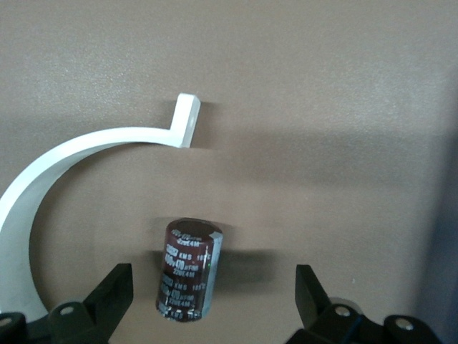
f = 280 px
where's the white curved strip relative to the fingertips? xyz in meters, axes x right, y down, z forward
(-0.093, -0.050, -0.029)
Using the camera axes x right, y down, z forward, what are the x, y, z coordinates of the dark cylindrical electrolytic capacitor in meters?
(-0.018, 0.031, 0.134)
